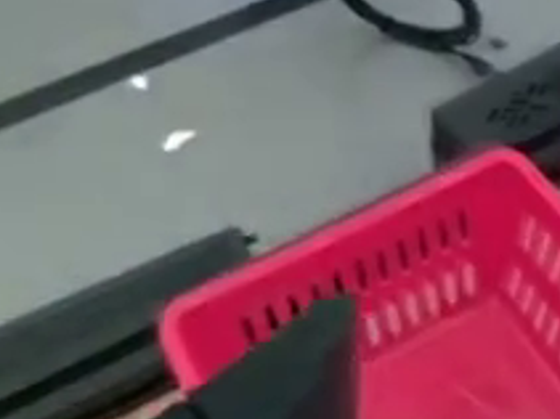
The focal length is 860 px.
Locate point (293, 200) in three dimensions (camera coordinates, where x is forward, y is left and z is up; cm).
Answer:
(137.3, -2.6, 1.6)

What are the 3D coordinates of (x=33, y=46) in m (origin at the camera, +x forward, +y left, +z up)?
(1.710, 0.456, 0.311)

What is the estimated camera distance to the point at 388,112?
1454mm

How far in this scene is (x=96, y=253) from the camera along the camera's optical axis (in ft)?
4.504

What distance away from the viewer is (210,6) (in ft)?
5.576

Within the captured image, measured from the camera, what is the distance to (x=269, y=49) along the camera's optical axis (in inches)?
63.08

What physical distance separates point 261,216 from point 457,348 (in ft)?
3.597

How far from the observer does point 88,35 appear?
5.583 ft

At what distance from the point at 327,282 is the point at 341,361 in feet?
0.504

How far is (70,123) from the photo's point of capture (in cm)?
156.4

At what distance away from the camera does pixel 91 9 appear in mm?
1753

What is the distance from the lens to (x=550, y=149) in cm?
29.6

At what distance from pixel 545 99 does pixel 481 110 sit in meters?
0.054

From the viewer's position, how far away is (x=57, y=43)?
1705mm

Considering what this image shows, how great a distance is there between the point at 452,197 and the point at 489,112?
47.0 centimetres

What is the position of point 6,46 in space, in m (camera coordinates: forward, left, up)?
(1.722, 0.506, 0.312)
